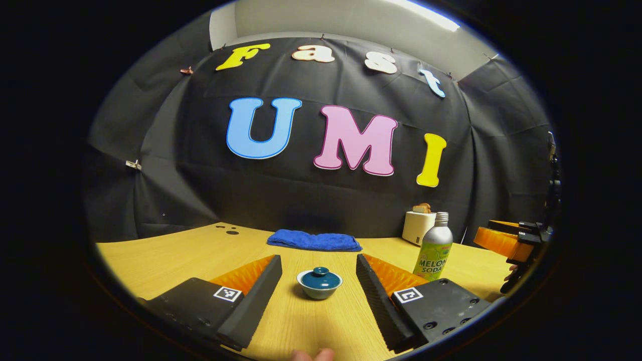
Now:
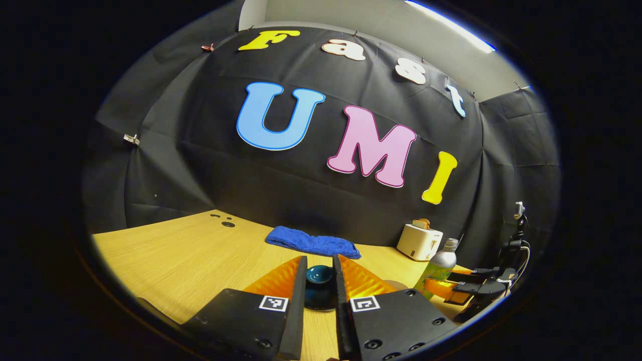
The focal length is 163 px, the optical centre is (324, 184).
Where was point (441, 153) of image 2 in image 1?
[427, 135]
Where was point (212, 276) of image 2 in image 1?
[213, 271]
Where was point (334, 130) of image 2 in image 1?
[315, 130]
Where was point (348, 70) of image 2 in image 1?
[320, 73]
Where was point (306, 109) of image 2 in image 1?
[286, 115]
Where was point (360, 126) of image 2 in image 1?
[339, 122]
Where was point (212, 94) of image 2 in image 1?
[200, 115]
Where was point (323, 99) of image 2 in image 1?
[300, 104]
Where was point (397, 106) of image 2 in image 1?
[373, 98]
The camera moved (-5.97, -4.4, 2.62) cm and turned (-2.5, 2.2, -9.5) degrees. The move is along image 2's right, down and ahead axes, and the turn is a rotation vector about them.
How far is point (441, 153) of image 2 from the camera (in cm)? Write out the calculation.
Same point in image 1: (427, 135)
Lens distortion: too large to triangulate
Estimated depth ≈ 71.7 cm
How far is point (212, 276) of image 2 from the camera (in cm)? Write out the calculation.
Same point in image 1: (213, 271)
Lens distortion: too large to triangulate
Estimated depth ≈ 20.7 cm
